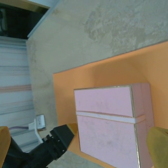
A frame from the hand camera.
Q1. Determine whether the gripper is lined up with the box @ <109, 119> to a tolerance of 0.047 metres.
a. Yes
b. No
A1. b

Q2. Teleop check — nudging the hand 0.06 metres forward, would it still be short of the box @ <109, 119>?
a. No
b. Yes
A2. b

